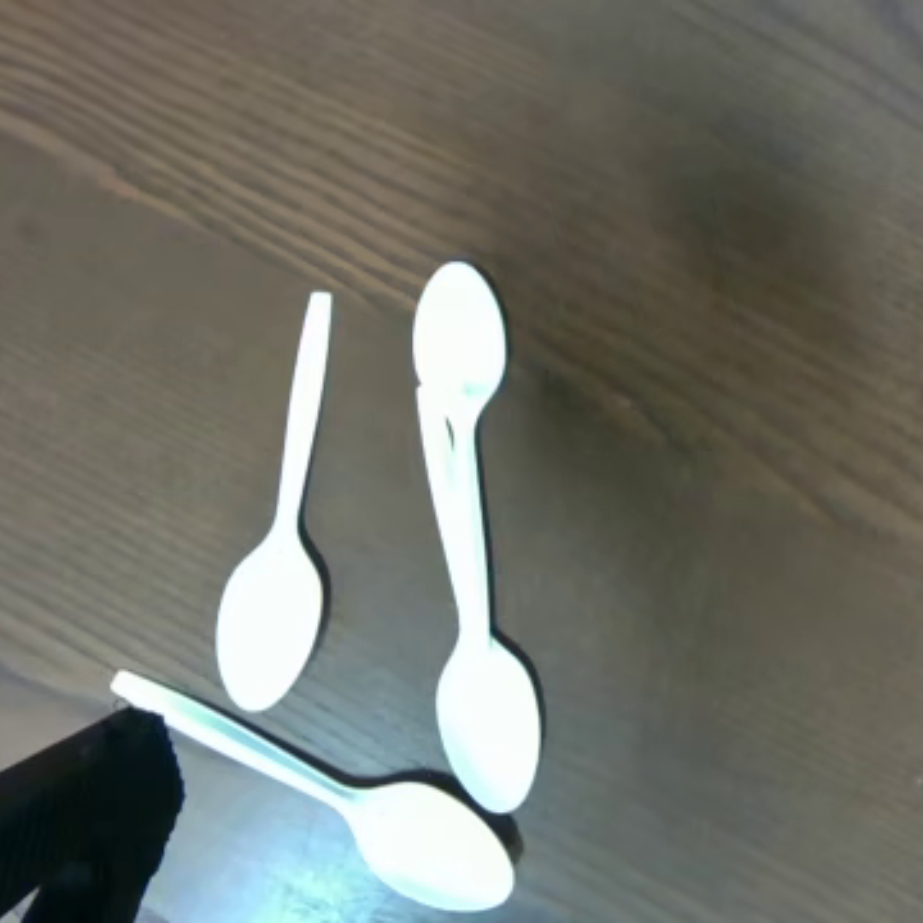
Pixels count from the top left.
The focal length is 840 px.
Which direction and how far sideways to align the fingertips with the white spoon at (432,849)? Left 4.6 cm.
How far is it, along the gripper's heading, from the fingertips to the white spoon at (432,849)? About 14.5 cm.
